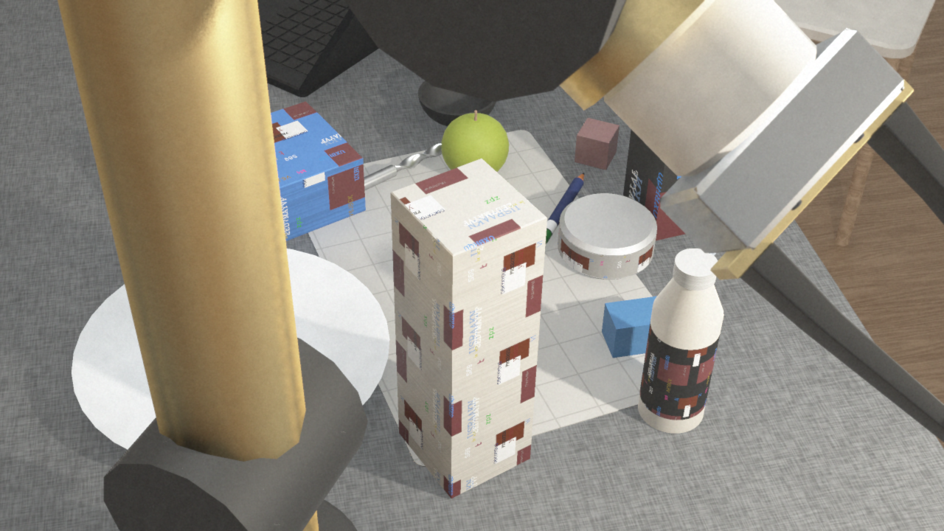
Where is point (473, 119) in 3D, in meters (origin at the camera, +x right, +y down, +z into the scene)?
(0.002, -0.136, 1.145)

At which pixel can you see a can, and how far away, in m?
[607,236], 1.056 m

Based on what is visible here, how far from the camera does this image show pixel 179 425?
65.2cm

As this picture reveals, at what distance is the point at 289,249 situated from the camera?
41.71 inches

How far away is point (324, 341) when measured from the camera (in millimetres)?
999

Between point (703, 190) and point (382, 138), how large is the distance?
2.692 ft

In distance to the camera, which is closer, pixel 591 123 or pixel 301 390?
pixel 301 390

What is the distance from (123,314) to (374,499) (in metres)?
0.276

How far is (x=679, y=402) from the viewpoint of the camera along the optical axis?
0.912 m

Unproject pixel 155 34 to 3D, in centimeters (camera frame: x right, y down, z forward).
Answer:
(-12.7, -9.3, 49.4)

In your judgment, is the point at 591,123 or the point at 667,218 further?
the point at 591,123

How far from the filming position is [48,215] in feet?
3.684

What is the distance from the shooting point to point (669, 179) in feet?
3.493

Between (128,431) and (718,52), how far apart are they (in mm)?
625

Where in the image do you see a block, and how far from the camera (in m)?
(597, 143), 1.173 m

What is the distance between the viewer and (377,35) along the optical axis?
438mm

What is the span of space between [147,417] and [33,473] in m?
0.089

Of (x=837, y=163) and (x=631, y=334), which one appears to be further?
(x=631, y=334)

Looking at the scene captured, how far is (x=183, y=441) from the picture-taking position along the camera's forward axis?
66.0 centimetres
